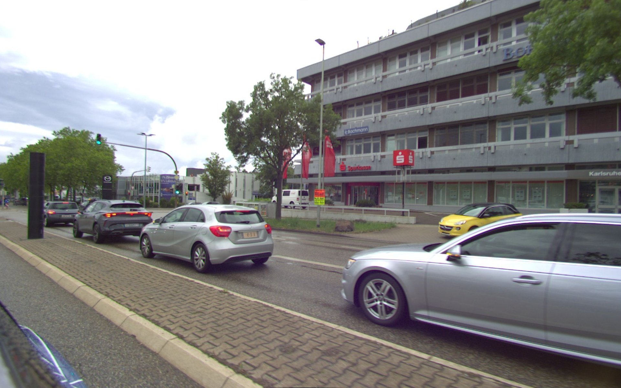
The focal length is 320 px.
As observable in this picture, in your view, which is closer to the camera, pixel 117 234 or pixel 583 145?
pixel 117 234

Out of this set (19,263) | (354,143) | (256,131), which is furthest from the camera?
(354,143)

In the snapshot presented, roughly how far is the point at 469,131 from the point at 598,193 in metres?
9.91

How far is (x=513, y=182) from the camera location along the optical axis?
82.9 feet

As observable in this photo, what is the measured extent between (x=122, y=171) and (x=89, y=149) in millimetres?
8747

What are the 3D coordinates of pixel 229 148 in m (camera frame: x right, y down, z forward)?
(-4.90, -2.76, 20.89)

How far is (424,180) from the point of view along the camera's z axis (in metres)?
28.5

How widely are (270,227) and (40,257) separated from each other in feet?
18.0

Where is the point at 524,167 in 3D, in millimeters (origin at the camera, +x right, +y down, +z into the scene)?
(16849, -1883, 24822)

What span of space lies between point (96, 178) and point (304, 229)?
57.7 m

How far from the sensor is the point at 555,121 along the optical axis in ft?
77.5

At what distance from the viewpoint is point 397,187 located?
32.5m

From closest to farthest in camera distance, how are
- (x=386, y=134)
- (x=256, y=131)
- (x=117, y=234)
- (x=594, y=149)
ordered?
1. (x=117, y=234)
2. (x=256, y=131)
3. (x=594, y=149)
4. (x=386, y=134)

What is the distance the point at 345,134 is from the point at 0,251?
29.6 m

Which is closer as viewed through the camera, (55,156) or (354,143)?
(354,143)

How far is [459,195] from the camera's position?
28.2 m

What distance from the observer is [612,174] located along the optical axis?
20.0 metres

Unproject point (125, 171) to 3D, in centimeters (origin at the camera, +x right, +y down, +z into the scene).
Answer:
(-4255, -499, 7618)

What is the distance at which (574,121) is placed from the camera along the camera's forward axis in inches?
898

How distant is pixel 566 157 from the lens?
22052mm

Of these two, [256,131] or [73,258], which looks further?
[256,131]

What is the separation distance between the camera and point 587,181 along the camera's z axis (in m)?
24.3

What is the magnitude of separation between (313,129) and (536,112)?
1762 centimetres
